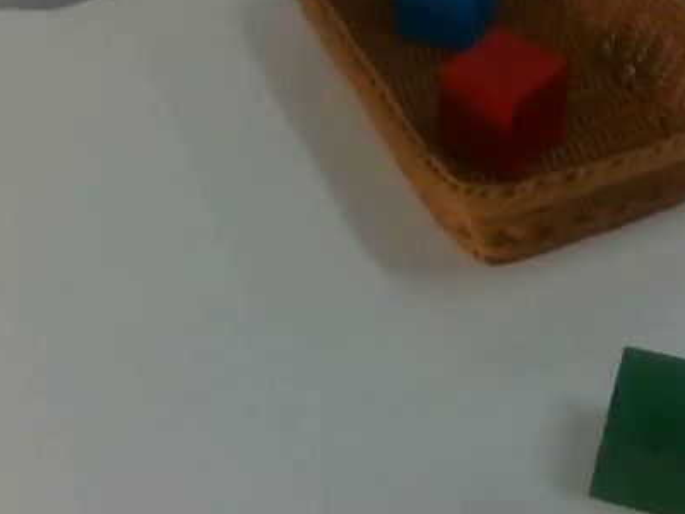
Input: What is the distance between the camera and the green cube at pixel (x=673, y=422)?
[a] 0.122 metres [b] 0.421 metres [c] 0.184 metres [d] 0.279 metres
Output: b
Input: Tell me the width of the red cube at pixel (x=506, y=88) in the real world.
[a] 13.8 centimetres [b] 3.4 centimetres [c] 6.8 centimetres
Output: c
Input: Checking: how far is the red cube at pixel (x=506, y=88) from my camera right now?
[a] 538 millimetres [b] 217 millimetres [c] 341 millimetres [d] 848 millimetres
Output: a
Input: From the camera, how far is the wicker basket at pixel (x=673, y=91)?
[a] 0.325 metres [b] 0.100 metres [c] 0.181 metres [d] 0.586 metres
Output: d
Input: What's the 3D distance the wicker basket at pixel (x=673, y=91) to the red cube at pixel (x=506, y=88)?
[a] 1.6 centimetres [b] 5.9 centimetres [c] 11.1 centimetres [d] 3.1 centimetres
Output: c
